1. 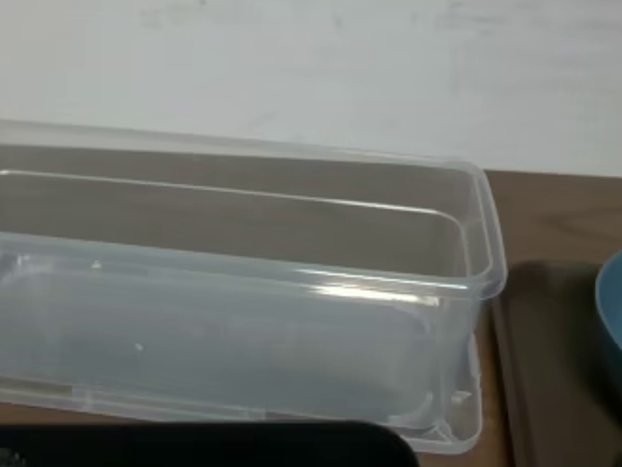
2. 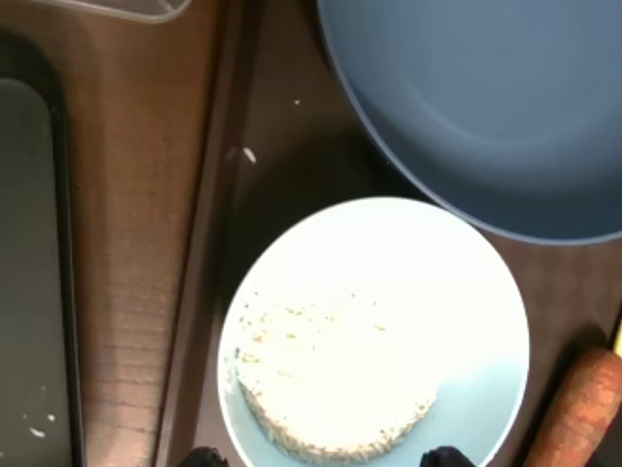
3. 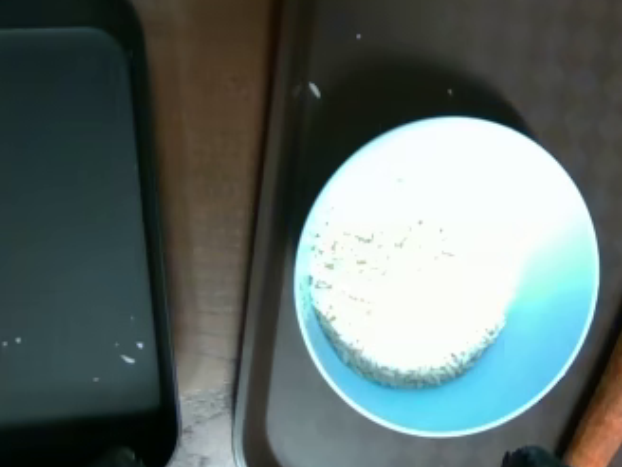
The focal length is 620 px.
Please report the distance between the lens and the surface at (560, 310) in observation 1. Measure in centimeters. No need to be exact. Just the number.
40
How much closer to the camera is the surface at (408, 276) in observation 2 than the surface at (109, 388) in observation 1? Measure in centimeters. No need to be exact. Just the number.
7
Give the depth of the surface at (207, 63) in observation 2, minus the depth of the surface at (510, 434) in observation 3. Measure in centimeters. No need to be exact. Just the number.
-4
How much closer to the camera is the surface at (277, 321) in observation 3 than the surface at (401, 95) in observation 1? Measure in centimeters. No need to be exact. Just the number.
30
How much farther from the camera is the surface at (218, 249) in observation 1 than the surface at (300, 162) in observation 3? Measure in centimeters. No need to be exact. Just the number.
14
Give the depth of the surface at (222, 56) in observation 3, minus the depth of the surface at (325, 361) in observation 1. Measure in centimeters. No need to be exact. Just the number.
-4
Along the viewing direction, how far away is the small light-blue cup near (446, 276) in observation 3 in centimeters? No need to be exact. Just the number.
27
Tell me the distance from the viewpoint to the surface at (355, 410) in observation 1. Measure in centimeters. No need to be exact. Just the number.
31
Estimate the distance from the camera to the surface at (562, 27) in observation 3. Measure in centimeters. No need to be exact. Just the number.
28
